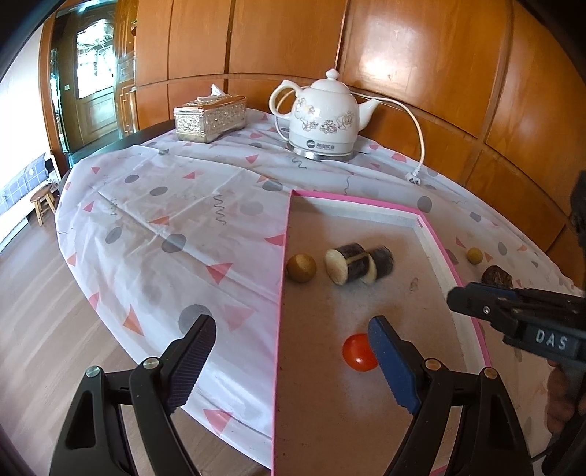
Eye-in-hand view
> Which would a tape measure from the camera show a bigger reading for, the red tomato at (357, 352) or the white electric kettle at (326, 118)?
The white electric kettle.
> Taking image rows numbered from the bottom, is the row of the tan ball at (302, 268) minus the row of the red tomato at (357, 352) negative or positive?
Positive.
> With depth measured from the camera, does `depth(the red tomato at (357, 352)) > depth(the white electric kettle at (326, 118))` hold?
No.
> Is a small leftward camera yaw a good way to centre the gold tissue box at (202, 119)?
Yes.
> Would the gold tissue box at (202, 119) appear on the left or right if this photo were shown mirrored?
Right.
